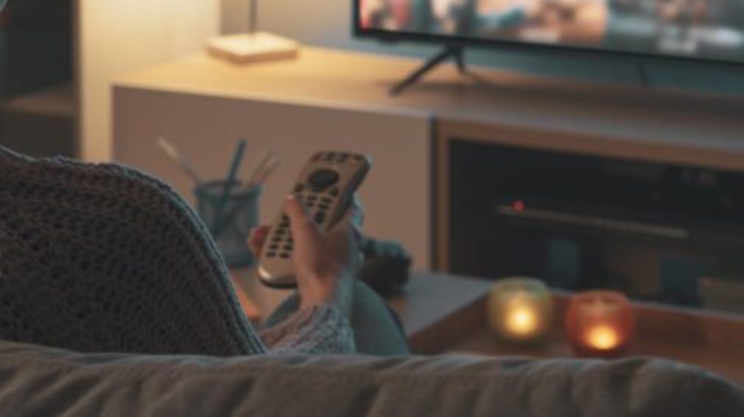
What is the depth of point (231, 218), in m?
2.527
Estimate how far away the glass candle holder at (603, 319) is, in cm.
234.2
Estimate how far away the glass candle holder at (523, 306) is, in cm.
240.8
